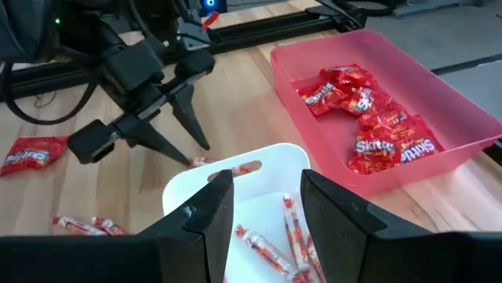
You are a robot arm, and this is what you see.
the shiny red candy packet at (x=323, y=95) forward separation from the fingertips along the tool axis	0.297 metres
the red-and-white candy stick at (x=67, y=222) forward separation from the fingertips along the tool axis	0.137 metres
TCP correction for the red-and-white candy stick at (x=67, y=222)	0.217 metres to the left / 0.132 metres down
sideways offset of the shiny red candy packet at (x=323, y=95) from fingertips	0.103 metres to the right
